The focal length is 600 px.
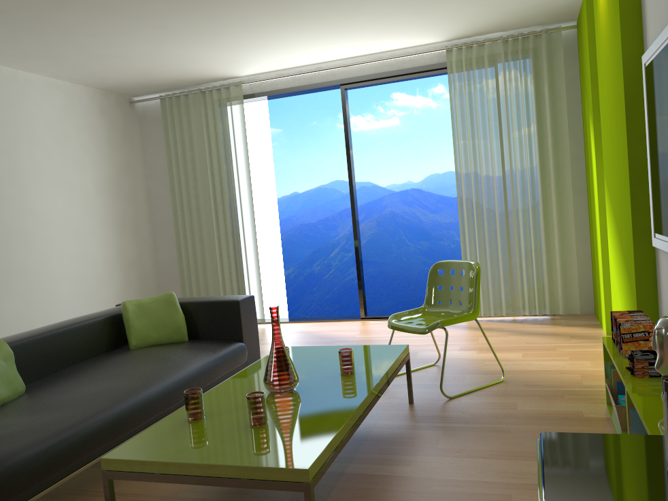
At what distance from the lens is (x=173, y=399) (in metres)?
3.19

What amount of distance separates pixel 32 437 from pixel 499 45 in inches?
191

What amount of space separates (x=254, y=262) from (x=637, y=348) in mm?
4351

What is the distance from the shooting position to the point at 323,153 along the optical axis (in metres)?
12.3

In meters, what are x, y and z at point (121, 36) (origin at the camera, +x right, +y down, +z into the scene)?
(-1.63, -1.64, 4.61)

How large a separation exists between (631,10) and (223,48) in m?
3.29

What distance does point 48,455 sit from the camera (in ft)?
7.85

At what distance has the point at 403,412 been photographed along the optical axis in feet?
11.1

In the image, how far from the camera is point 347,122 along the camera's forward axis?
6177 mm

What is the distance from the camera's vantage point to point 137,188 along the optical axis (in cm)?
676

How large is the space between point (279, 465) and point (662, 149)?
2.10 meters

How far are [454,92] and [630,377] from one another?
3.80 metres

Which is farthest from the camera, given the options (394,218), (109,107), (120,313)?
(394,218)

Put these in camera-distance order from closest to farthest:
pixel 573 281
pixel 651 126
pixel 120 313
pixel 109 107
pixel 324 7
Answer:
pixel 651 126, pixel 120 313, pixel 324 7, pixel 573 281, pixel 109 107

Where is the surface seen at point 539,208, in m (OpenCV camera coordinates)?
(1.88, -0.39, 5.54)

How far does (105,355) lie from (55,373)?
0.37 m

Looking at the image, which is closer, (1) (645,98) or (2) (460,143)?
(1) (645,98)

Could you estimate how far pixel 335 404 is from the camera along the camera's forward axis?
255cm

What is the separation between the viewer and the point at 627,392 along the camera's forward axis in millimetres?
2372

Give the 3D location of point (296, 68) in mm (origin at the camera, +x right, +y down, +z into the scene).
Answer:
(-379, -1853, 6154)

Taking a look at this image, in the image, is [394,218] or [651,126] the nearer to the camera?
[651,126]

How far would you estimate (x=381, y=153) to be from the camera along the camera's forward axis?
1224 cm
